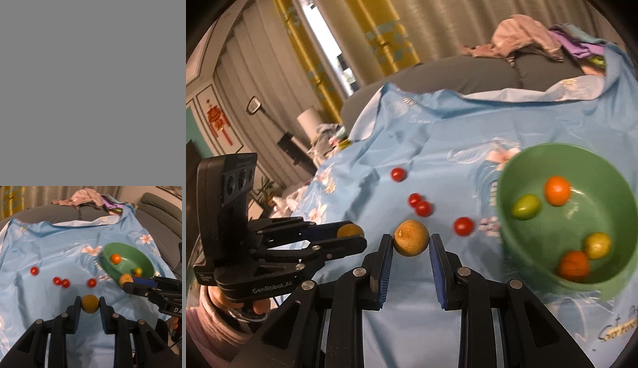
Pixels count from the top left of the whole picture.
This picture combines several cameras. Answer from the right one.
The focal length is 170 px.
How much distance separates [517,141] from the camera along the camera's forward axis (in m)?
0.32

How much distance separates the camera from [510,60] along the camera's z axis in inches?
15.00

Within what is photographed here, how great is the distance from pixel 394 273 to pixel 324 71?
1297mm

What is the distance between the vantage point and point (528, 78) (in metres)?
0.38

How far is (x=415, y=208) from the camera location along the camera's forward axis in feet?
0.97

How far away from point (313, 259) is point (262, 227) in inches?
3.36

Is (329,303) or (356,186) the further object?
(356,186)

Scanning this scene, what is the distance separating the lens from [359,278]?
0.07 meters

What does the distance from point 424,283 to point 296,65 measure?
5.139 feet

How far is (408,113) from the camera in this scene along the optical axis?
592mm

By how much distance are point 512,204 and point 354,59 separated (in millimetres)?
1132

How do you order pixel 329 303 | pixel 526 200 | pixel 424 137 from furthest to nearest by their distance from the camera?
pixel 424 137
pixel 526 200
pixel 329 303

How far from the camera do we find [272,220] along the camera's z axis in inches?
6.05

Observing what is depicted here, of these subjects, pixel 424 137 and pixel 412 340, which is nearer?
pixel 412 340

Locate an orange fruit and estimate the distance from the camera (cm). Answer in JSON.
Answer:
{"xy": [557, 191], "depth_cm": 18.3}

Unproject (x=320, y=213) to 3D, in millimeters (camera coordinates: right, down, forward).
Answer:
(-245, 51, 426)

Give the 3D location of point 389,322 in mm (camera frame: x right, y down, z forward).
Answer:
(-28, 159, 174)

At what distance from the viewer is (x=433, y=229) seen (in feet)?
0.88
